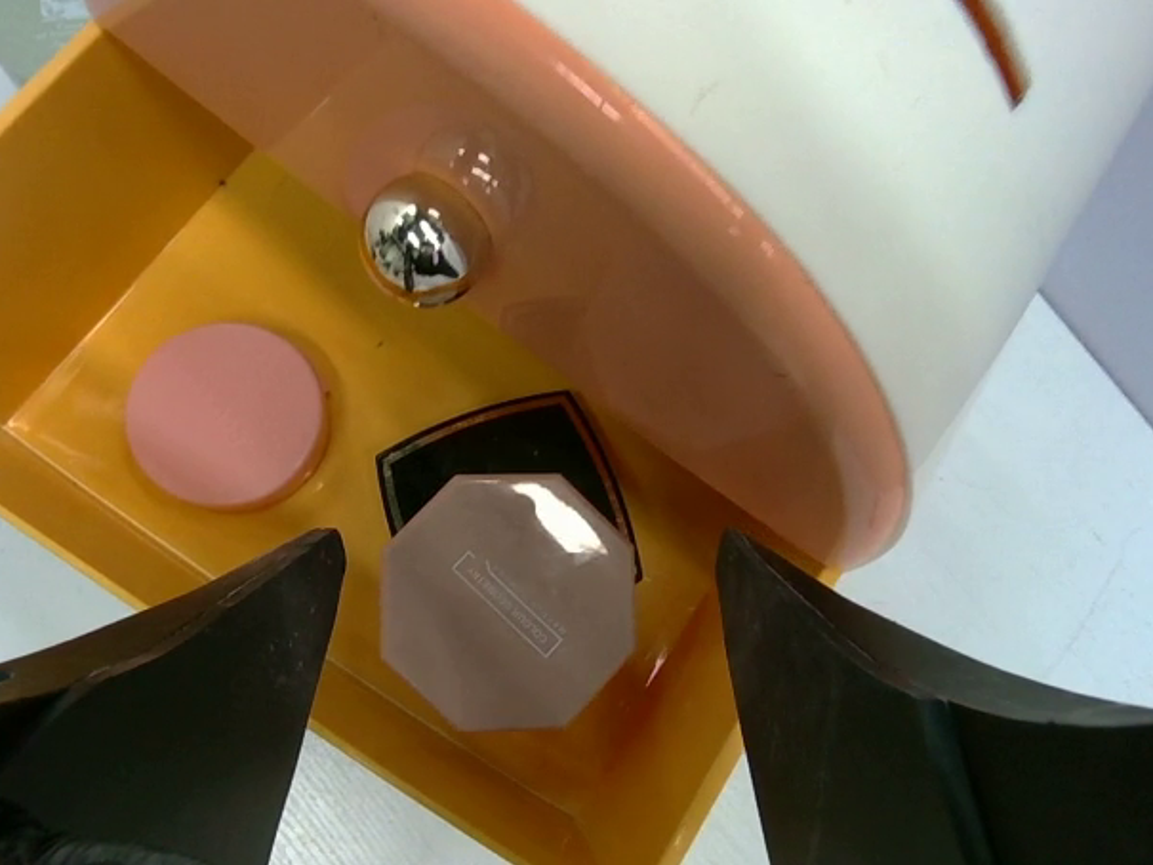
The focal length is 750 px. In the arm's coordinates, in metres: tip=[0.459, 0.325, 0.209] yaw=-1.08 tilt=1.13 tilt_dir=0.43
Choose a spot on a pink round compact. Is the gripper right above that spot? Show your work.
Pink round compact: at (227, 412)
Where the gripper would land: (514, 569)
Offset right in the picture ≈ -0.080 m
Offset up in the picture ≈ 0.045 m
Picture right, in the arm's axes = (cos(yaw), sin(yaw)) = (cos(-1.08), sin(-1.08)) = (0.471, -0.882)
Picture up, in the arm's axes = (-sin(yaw), cos(yaw)) = (0.882, 0.471)
Move = offset right × picture right + offset up × picture up = -0.080 × (0.471, -0.882) + 0.045 × (0.882, 0.471) = (0.002, 0.092) m
Goal = tip + move = (0.459, 0.325) + (0.002, 0.092) = (0.461, 0.417) m
Distance to move = √(0.002² + 0.092²) = 0.092 m
Lined up (within 0.02 m)? 0.092 ≥ 0.02, so no
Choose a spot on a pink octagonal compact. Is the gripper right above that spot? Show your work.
Pink octagonal compact: at (505, 603)
Where the gripper would land: (514, 569)
Offset right in the picture ≈ -0.001 m
Offset up in the picture ≈ -0.008 m
Picture right, in the arm's axes = (cos(yaw), sin(yaw)) = (cos(-1.08), sin(-1.08)) = (0.471, -0.882)
Picture up, in the arm's axes = (-sin(yaw), cos(yaw)) = (0.882, 0.471)
Move = offset right × picture right + offset up × picture up = -0.001 × (0.471, -0.882) + (-0.008) × (0.882, 0.471) = (-0.008, -0.003) m
Goal = tip + move = (0.459, 0.325) + (-0.008, -0.003) = (0.451, 0.322) m
Distance to move = √((-0.008)² + (-0.003)²) = 0.009 m
Lined up (within 0.02 m)? 0.009 < 0.02, so yes
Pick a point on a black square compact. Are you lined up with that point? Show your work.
Black square compact: at (498, 460)
Where the gripper would land: (514, 569)
Offset right in the picture ≈ -0.003 m
Offset up in the picture ≈ 0.035 m
Picture right, in the arm's axes = (cos(yaw), sin(yaw)) = (cos(-1.08), sin(-1.08)) = (0.471, -0.882)
Picture up, in the arm's axes = (-sin(yaw), cos(yaw)) = (0.882, 0.471)
Move = offset right × picture right + offset up × picture up = -0.003 × (0.471, -0.882) + 0.035 × (0.882, 0.471) = (0.029, 0.019) m
Goal = tip + move = (0.459, 0.325) + (0.029, 0.019) = (0.488, 0.344) m
Distance to move = √(0.029² + 0.019²) = 0.035 m
Lined up (within 0.02 m)? 0.035 ≥ 0.02, so no
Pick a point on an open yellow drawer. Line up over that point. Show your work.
Open yellow drawer: at (63, 250)
Where the gripper would land: (514, 569)
Offset right in the picture ≈ -0.123 m
Offset up in the picture ≈ 0.084 m
Picture right, in the arm's axes = (cos(yaw), sin(yaw)) = (cos(-1.08), sin(-1.08)) = (0.471, -0.882)
Picture up, in the arm's axes = (-sin(yaw), cos(yaw)) = (0.882, 0.471)
Move = offset right × picture right + offset up × picture up = -0.123 × (0.471, -0.882) + 0.084 × (0.882, 0.471) = (0.016, 0.148) m
Goal = tip + move = (0.459, 0.325) + (0.016, 0.148) = (0.475, 0.473) m
Distance to move = √(0.016² + 0.148²) = 0.149 m
Already lined up (within 0.02 m)? 0.149 ≥ 0.02, so no
